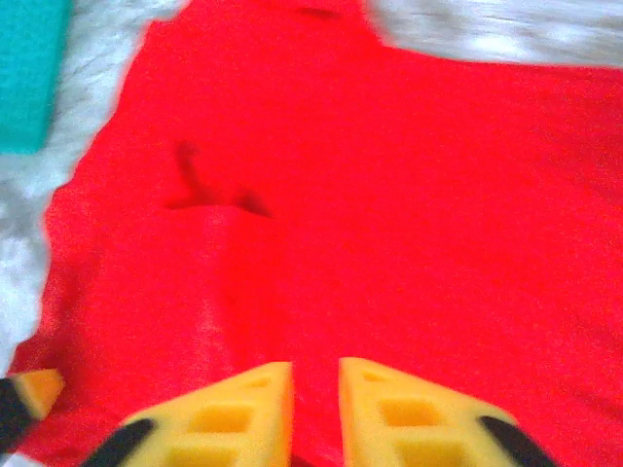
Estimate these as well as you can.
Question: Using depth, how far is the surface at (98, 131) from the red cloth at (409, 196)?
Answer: 279 millimeters

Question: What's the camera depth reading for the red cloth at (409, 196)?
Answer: 217 millimeters

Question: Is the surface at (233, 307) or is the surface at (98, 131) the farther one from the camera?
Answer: the surface at (98, 131)

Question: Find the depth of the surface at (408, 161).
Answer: 219 millimeters

